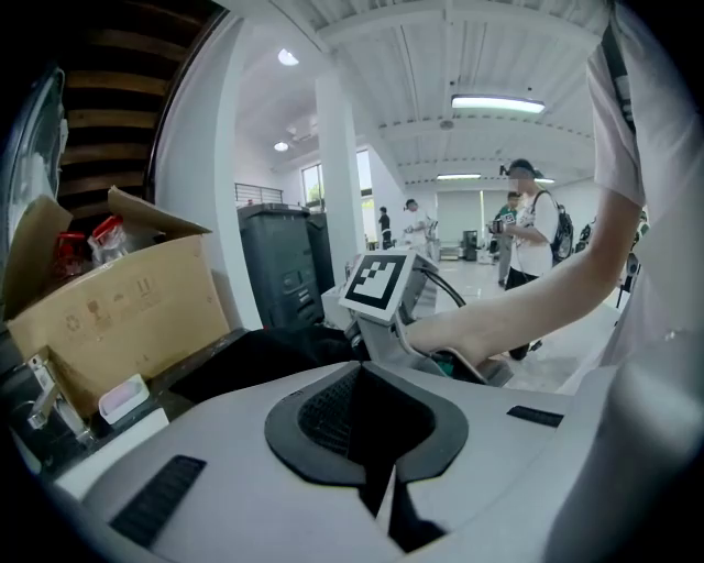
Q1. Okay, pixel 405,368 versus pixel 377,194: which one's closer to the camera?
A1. Pixel 405,368 is closer to the camera.

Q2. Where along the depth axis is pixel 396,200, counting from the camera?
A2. Close to 4.39 meters.

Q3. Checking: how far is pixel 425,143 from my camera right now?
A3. The depth is 2.72 meters.

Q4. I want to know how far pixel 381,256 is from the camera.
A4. 0.16 meters, roughly.

